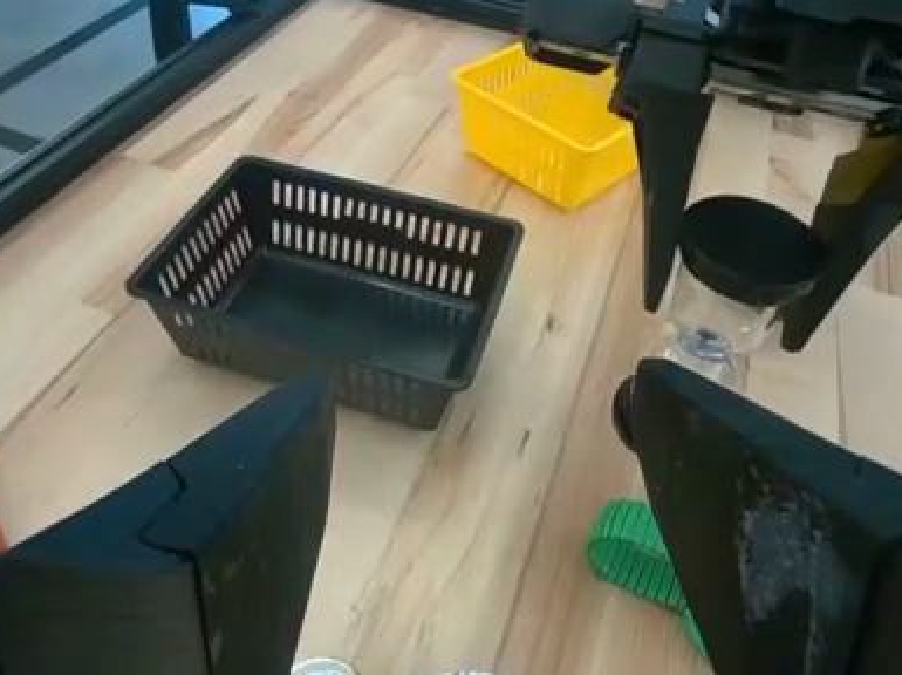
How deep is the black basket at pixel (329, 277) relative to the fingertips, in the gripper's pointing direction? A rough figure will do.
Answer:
288 mm
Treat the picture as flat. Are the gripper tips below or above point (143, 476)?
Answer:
above
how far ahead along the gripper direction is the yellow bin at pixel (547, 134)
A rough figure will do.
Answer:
343 mm
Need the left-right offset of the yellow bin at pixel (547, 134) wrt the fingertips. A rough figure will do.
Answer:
right 60 mm
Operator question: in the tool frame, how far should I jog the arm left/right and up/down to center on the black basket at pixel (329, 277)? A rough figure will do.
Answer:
left 63 mm, down 94 mm
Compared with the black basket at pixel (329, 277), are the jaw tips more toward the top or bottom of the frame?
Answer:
bottom
